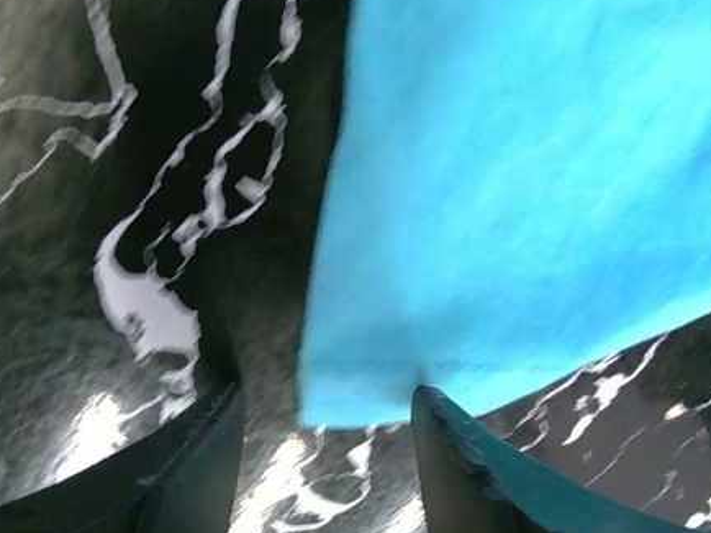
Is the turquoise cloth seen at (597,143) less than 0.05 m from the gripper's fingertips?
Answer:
no
